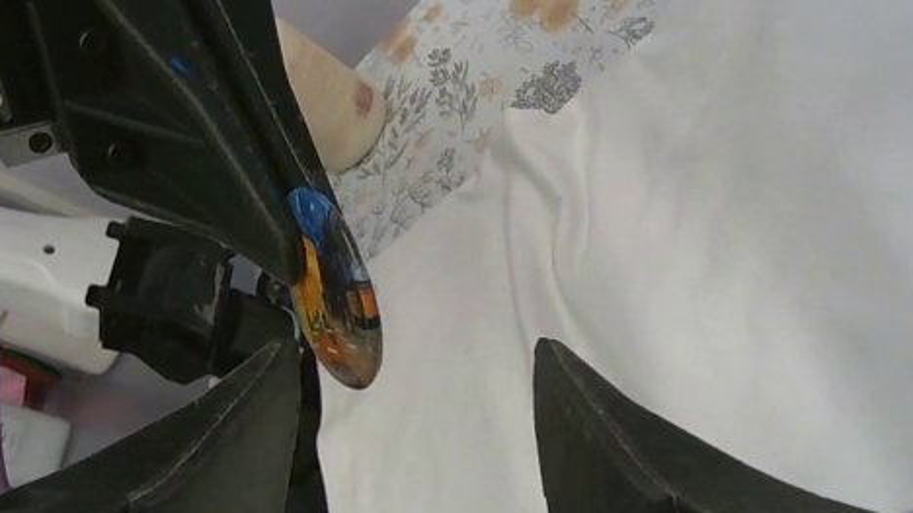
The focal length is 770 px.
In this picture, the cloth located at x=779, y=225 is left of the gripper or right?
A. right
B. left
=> A
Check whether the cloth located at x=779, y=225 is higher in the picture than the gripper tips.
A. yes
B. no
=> A
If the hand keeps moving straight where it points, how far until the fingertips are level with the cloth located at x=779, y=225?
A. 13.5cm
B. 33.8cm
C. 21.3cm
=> A
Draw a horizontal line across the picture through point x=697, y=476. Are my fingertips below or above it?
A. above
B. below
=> A
